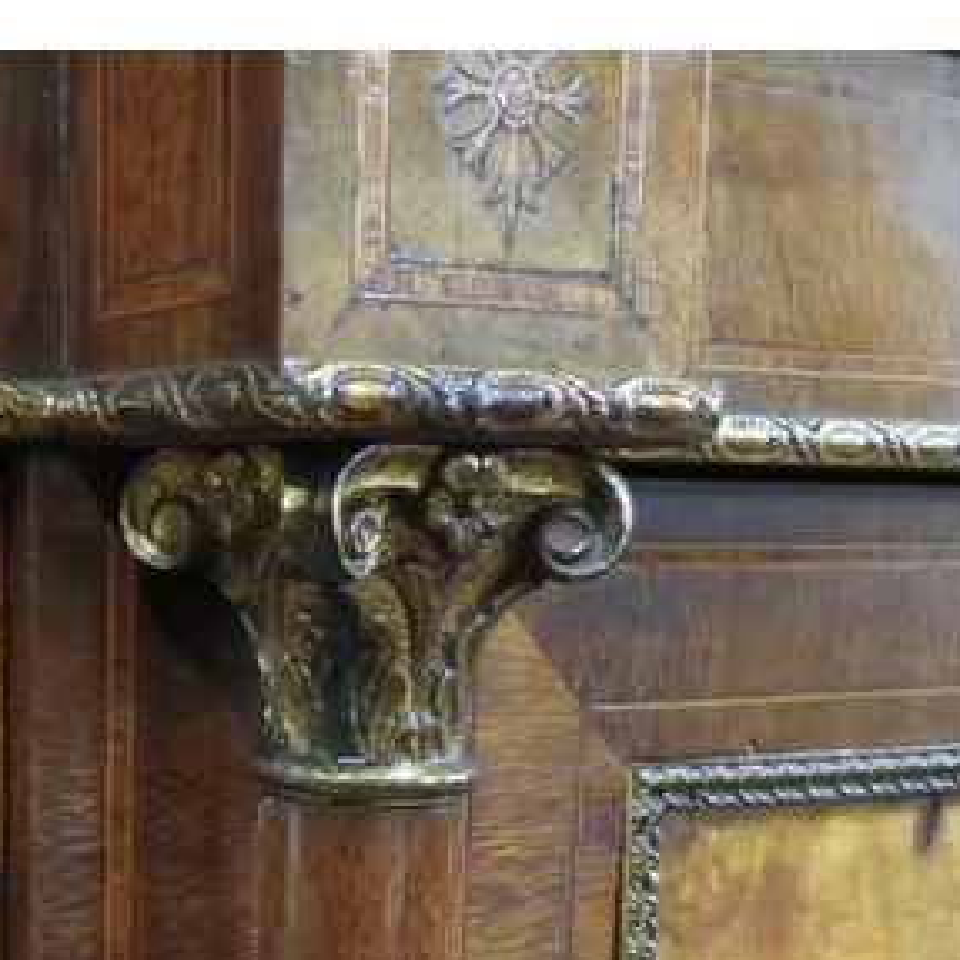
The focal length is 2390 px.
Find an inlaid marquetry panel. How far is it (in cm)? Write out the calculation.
Position in the image: (493, 205)
Opposite edges: (285, 205), (697, 209)
Span in pixels = sqrt((697 - 285)^2 + (209 - 205)^2) = 412 px
Real span ≈ 6.6 cm
Depth = focal length * real span / span in pixels = 2390 * 6.6 / 412 = 38.3 cm
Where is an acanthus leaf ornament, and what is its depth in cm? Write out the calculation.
Position in the image: (376, 587)
Opposite edges: (148, 560), (617, 553)
Span in pixels = sqrt((617 - 148)^2 + (560 - 553)^2) = 469 px
Real span ≈ 7.9 cm
Depth = focal length * real span / span in pixels = 2390 * 7.9 / 469 = 40.3 cm
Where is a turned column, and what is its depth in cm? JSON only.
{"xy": [362, 774], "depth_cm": 40.4}
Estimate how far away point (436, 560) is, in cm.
39.6
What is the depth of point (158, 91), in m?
0.407
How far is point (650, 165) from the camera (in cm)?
39.3
